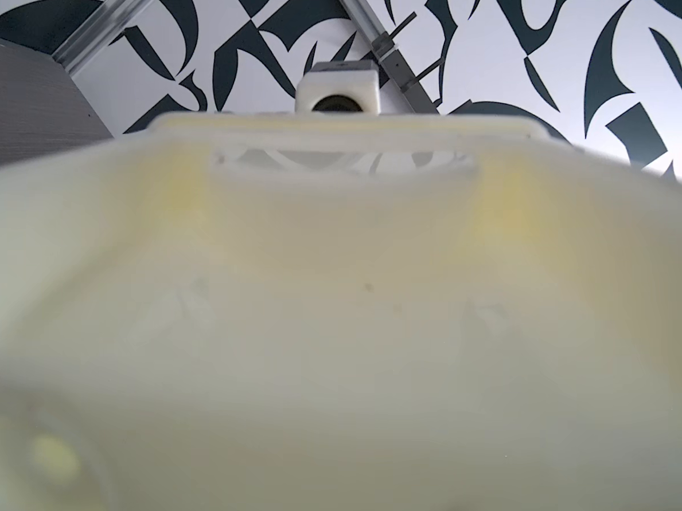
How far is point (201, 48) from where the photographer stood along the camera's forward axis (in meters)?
0.690

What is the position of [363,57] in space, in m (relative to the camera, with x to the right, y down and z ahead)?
(0.042, -0.361, 0.736)

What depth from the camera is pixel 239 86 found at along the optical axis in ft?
2.352

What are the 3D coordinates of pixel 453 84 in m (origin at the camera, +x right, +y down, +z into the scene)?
(0.209, -0.305, 0.747)

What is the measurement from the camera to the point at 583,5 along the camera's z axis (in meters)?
0.719

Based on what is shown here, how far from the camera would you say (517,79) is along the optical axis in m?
0.751

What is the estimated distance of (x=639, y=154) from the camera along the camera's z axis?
80.4 cm

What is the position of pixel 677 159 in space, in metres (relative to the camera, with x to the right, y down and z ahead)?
(0.627, -0.173, 0.809)

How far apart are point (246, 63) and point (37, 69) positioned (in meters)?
0.351

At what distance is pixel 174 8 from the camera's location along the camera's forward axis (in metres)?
0.663

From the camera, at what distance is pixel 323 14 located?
0.705 metres

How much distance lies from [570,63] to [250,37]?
591 millimetres

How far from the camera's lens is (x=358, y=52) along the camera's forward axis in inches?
28.88

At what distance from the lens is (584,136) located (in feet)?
2.590

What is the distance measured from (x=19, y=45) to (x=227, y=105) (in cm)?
34.3

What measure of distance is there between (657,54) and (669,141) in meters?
0.154

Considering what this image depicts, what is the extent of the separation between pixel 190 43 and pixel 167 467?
772 millimetres
